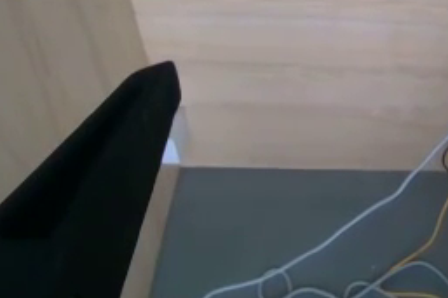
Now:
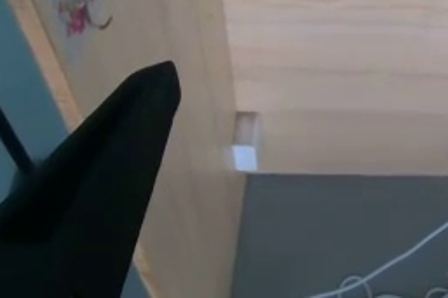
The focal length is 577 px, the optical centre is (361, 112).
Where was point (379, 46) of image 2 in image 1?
[288, 38]
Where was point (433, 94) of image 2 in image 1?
[351, 87]
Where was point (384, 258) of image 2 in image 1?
[307, 251]
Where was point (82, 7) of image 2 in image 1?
out of view
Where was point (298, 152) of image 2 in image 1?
[226, 145]
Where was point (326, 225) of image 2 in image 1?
[252, 218]
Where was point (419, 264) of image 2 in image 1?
[341, 257]
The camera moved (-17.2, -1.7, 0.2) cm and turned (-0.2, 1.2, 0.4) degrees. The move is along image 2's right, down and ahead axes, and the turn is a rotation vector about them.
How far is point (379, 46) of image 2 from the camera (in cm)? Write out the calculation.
Match in image 1: (288, 38)
Lens distortion: small
With the camera's turn undone = (288, 38) rotated by (0.2, -1.2, -0.4) degrees = (275, 36)
Shift in x = 275 - 379 = -104 px
Pixels from centre = 275 - 361 = -86 px
Depth = (focal length * move right - pixels from centre * move ahead) / shift = (577 * (-17.2) - (-86) * 0.2) / (-104) = (-9924.4 - (-17.2)) / (-104) = -9907.2 / (-104) = 95.3 cm
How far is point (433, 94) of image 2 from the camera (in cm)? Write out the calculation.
Match in image 1: (351, 87)
Lens distortion: small
With the camera's turn undone = (351, 87) rotated by (0.2, -1.2, -0.4) degrees = (339, 85)
Shift in x = 339 - 433 = -94 px
Pixels from centre = 339 - 361 = -22 px
Depth = (focal length * move right - pixels from centre * move ahead) / shift = (577 * (-17.2) - (-22) * 0.2) / (-94) = (-9924.4 - (-4.4)) / (-94) = -9920 / (-94) = 105.5 cm
